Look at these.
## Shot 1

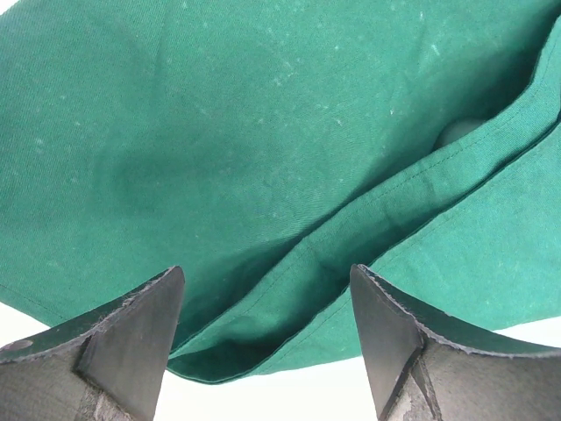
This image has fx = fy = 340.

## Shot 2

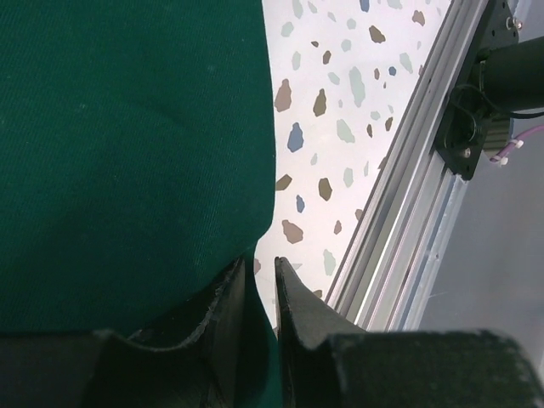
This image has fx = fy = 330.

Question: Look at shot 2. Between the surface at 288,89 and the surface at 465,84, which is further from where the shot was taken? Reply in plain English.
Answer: It's the surface at 465,84.

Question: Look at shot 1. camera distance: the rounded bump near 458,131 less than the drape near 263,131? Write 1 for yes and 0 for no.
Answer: 0

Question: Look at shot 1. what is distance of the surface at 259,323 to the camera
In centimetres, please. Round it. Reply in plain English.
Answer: 21 cm, roughly.

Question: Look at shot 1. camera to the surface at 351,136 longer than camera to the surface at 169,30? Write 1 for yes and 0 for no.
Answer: 1

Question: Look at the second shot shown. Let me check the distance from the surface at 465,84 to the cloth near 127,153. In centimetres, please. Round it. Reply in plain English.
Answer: ~32 cm

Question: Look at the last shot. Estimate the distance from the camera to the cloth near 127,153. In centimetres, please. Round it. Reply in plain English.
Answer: Depth: 13 cm.

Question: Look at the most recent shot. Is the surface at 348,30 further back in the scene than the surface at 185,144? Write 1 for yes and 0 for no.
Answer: 1

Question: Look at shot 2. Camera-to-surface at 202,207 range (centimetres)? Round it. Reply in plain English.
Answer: Approximately 14 cm.

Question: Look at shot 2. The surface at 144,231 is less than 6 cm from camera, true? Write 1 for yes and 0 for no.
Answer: 0

